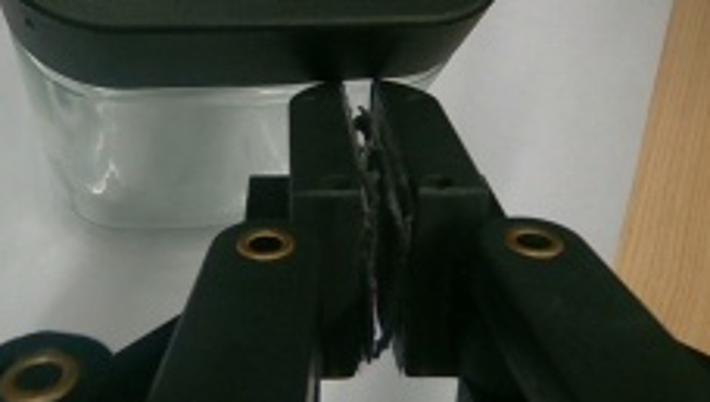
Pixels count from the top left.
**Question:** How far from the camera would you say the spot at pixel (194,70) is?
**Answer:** Close to 9 centimetres.

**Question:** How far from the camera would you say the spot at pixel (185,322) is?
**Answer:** Close to 6 centimetres.

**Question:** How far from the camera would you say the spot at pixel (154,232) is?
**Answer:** Close to 16 centimetres.

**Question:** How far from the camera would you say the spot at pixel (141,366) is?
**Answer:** Close to 7 centimetres.

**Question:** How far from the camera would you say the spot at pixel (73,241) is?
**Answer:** Close to 15 centimetres.

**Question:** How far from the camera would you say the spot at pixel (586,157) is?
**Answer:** Close to 20 centimetres.

